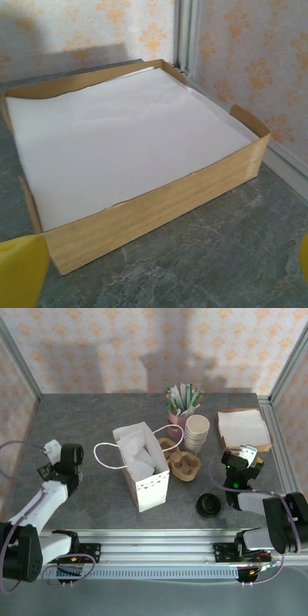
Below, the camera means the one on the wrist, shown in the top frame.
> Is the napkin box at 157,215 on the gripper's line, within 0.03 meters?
no
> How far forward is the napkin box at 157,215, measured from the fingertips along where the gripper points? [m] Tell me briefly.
Looks like 0.093 meters.
